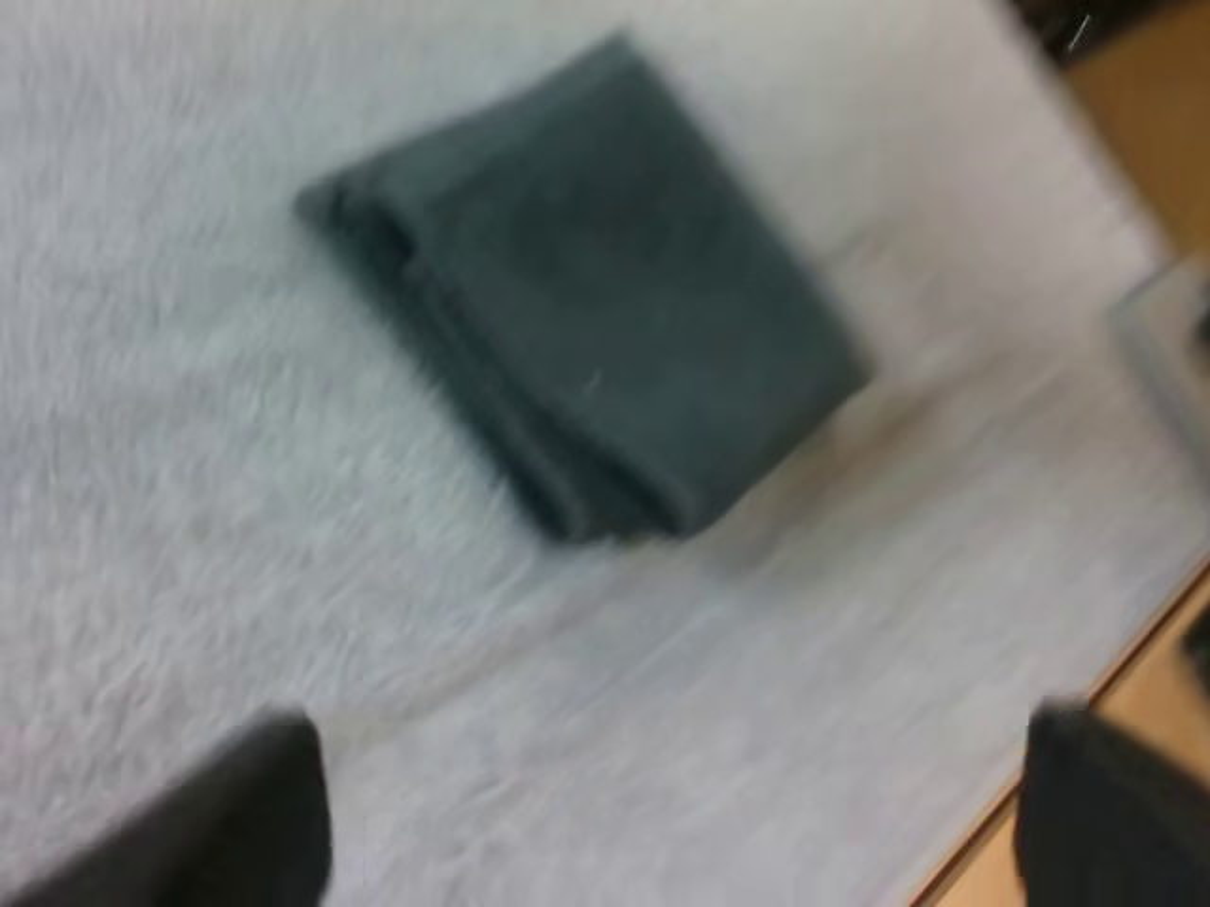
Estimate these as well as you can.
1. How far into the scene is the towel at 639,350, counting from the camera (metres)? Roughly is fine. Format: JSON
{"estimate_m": 0.34}
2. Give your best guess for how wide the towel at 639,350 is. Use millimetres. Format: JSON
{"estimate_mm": 140}
